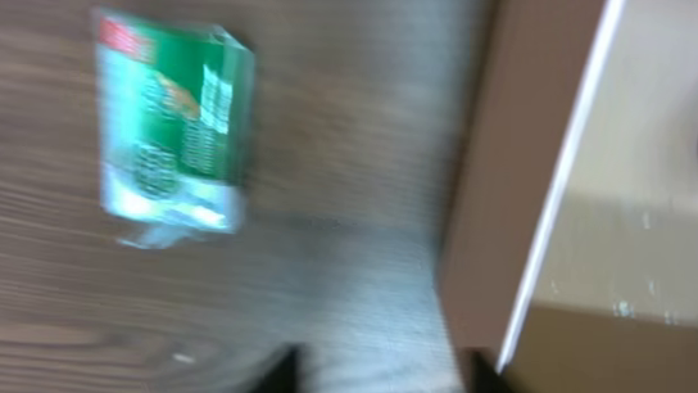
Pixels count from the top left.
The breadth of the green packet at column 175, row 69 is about 0.074 m.
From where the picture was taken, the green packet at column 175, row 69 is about 0.169 m away.
